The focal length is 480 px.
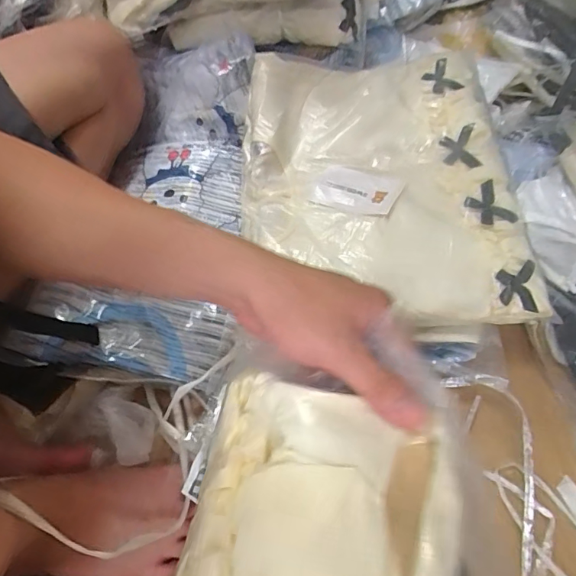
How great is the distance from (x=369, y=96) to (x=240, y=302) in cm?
34.0

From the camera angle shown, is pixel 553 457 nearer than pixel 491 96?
Yes

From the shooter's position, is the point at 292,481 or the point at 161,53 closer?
the point at 292,481

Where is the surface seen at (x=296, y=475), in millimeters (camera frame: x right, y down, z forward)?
(4, 96, 245)

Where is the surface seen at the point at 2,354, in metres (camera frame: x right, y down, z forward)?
(-0.273, 0.063, 0.458)

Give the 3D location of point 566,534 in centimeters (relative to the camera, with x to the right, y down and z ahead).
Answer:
(24.0, 21.2, 41.3)

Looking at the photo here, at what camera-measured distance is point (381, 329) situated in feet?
0.865

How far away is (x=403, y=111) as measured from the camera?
511 millimetres

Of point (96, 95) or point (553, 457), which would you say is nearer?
point (553, 457)

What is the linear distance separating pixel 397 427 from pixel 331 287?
85mm

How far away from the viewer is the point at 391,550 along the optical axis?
0.222 meters

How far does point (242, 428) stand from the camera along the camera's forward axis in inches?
11.39

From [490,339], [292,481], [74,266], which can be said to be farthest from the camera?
[490,339]

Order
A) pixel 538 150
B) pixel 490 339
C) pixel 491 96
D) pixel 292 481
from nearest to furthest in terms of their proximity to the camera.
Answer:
1. pixel 292 481
2. pixel 490 339
3. pixel 538 150
4. pixel 491 96

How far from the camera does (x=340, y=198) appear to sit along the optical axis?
0.466 meters

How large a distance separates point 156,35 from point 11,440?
0.482 metres

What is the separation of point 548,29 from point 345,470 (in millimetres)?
588

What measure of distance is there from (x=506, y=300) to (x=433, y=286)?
63 mm

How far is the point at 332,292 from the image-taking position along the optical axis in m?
0.276

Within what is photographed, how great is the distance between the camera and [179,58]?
57.9 cm

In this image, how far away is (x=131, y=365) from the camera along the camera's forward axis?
0.452 m

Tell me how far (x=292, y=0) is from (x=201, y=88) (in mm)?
141

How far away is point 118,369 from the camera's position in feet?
1.501
